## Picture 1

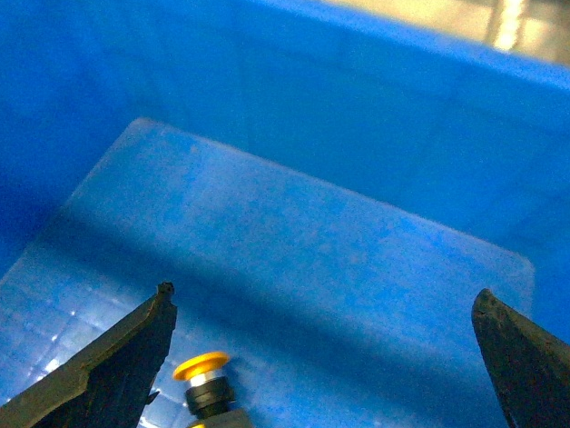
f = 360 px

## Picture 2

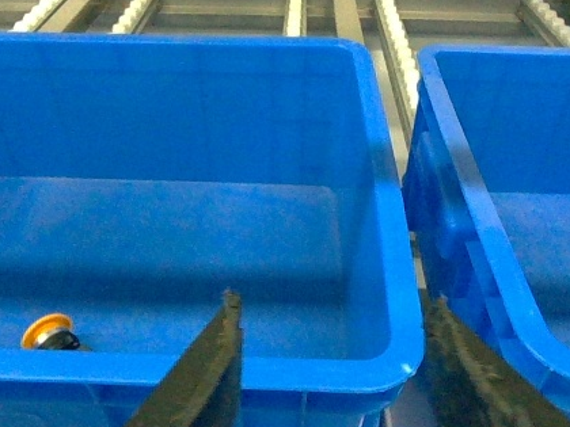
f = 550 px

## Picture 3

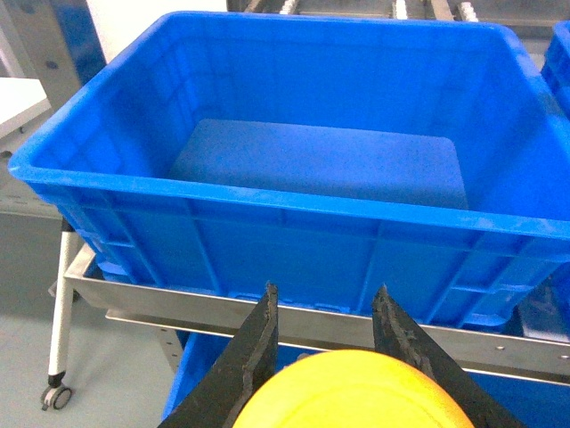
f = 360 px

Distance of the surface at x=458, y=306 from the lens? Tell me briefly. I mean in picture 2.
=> It's 34.3 cm away.
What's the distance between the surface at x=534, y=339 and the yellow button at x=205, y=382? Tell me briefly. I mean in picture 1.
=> It comes to 19.6 cm.
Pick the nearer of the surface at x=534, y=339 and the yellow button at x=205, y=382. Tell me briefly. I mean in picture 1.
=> The surface at x=534, y=339 sits closer.
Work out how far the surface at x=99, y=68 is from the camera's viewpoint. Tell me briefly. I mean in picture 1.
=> Roughly 29.7 cm.
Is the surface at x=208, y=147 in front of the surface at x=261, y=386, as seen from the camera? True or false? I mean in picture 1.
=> False.
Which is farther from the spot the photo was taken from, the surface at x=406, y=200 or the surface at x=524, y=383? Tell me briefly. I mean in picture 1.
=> The surface at x=406, y=200, I'd say.
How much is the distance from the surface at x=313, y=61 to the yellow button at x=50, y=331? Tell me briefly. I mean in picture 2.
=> About 30.1 cm apart.
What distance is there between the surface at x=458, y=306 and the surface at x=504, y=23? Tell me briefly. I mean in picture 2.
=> Around 88.5 cm.
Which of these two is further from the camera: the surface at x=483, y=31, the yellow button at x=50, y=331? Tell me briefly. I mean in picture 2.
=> Looks like the surface at x=483, y=31.
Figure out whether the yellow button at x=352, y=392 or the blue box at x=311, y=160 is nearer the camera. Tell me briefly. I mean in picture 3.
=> I'd say the yellow button.
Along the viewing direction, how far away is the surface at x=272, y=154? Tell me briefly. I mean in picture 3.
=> It's about 52.1 cm away.
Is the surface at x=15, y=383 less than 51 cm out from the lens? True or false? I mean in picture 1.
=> True.
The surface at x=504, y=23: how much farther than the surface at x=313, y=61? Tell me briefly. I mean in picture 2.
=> It's 58.4 cm farther away.
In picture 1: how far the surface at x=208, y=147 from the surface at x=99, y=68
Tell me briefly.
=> I get 10.5 cm.
